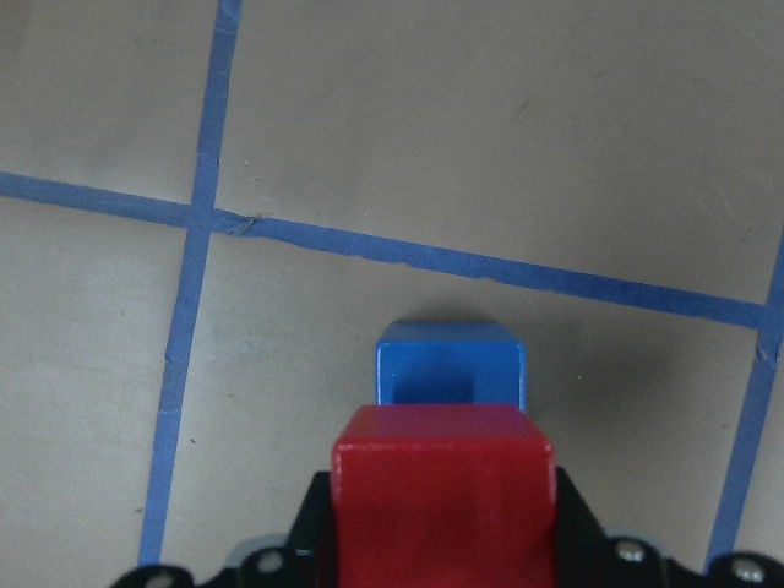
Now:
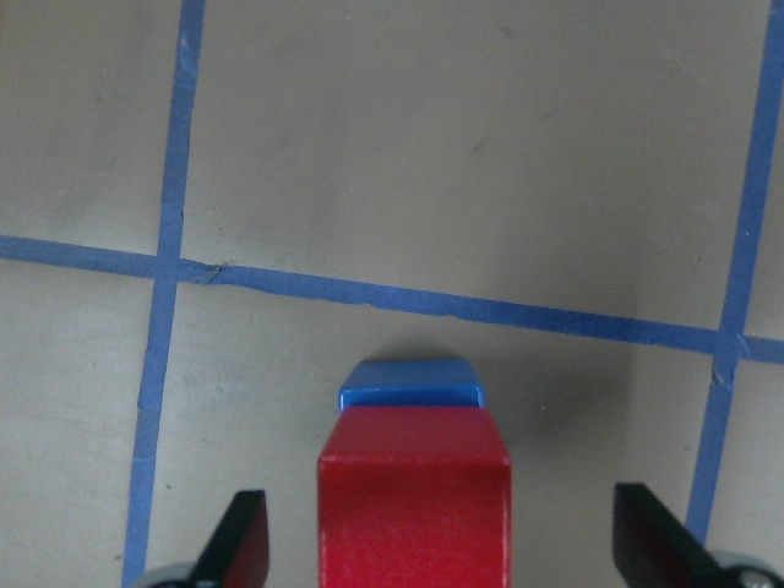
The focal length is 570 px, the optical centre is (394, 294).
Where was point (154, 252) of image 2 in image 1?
[188, 201]
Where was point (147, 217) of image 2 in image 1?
[182, 165]
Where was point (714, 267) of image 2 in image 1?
[764, 239]
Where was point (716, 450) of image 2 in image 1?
[755, 428]
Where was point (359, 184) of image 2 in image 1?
[401, 139]
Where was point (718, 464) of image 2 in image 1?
[757, 443]
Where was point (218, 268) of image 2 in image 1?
[253, 220]
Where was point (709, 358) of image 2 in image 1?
[754, 332]
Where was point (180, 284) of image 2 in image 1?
[213, 235]
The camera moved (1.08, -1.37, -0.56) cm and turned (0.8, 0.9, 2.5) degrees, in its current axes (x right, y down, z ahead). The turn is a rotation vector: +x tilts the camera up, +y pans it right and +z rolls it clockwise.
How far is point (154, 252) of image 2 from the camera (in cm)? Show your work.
In image 1: (188, 201)
Lens distortion: small
Corrected for the turn = (188, 201) rotated by (-0.8, -0.9, -2.5) degrees = (175, 218)
Disparity in y = 218 − 252 = -34 px
Pixels from centre = 218 − 294 = -76 px
Depth = (focal length × move down − pixels from centre × move ahead) ÷ disparity = (570 × (-1.37) − (-76) × (-0.56)) ÷ (-34) = (-780.9 − 42.56) ÷ (-34) = -823.46 ÷ (-34) = 24.2 cm
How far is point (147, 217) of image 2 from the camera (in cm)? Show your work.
In image 1: (182, 165)
Lens distortion: small
Corrected for the turn = (182, 165) rotated by (-0.8, -0.9, -2.5) degrees = (167, 182)
Disparity in y = 182 − 217 = -35 px
Pixels from centre = 182 − 294 = -112 px
Depth = (focal length × move down − pixels from centre × move ahead) ÷ disparity = (570 × (-1.37) − (-112) × (-0.56)) ÷ (-35) = (-780.9 − 62.72) ÷ (-35) = -843.62 ÷ (-35) = 24.1 cm
